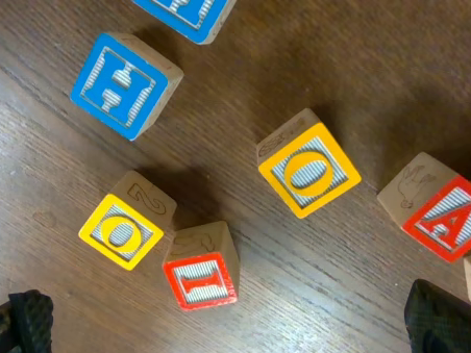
displacement to the yellow-faced cube near (306, 168), fingertip origin, gripper axes
Reply in plain English. 3.5 centimetres to the right, 2.1 centimetres up and 5.2 centimetres forward in the hand's frame.
From where this photo was taken, how far away is the red-faced cube near (202, 263)? Tell me briefly. Approximately 15.5 centimetres.
How far do the fingertips need to slide left or right to match up with the red-faced cube near (202, 263)? Tell me briefly. 0.6 centimetres to the left, approximately.
